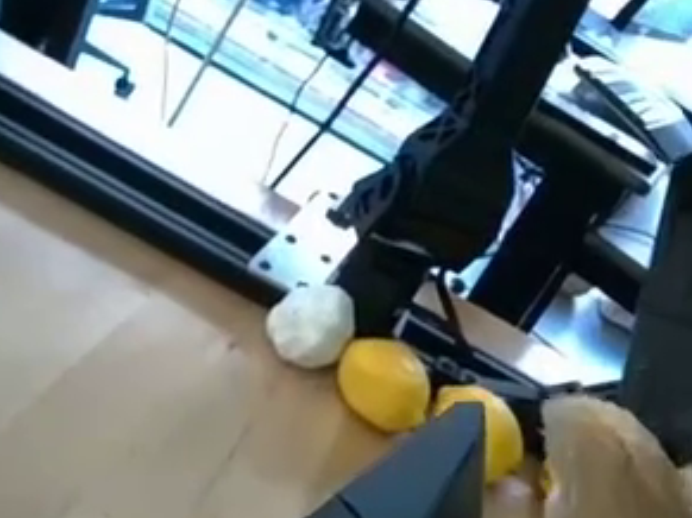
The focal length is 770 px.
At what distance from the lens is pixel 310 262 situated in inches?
23.17

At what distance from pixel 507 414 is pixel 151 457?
22.0cm

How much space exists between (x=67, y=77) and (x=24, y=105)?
93mm

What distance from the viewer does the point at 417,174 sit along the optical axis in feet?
1.619

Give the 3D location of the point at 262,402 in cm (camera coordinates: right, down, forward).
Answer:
(-4.8, 8.7, 47.6)

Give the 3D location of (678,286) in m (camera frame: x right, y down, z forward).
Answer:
(0.068, 0.005, 0.148)

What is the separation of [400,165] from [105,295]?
19.6cm

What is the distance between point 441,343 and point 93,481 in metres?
0.273

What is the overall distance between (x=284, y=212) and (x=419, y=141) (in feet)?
0.593

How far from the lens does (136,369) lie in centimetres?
45.5

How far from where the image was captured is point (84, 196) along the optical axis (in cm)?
56.1

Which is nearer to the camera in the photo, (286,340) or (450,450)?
(450,450)

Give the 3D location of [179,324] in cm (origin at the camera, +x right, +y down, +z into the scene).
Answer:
(-9.9, 4.1, 50.2)

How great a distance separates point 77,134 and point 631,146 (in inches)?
21.38

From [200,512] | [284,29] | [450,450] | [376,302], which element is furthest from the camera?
[284,29]

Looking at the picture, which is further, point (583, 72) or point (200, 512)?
point (583, 72)

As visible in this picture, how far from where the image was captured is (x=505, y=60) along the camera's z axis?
47.2cm

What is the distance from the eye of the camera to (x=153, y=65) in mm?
2746

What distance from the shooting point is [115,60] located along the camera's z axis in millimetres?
2586

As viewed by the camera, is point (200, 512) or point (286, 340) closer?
point (200, 512)

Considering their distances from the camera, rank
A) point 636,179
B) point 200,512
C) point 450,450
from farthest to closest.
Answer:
1. point 636,179
2. point 200,512
3. point 450,450

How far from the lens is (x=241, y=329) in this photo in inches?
20.76

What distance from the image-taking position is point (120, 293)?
0.505 meters
